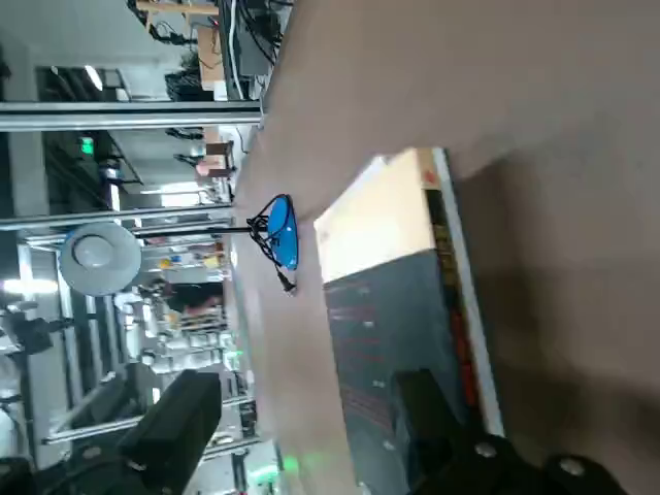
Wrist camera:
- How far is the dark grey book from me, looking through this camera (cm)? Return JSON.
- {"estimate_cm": 21.7}
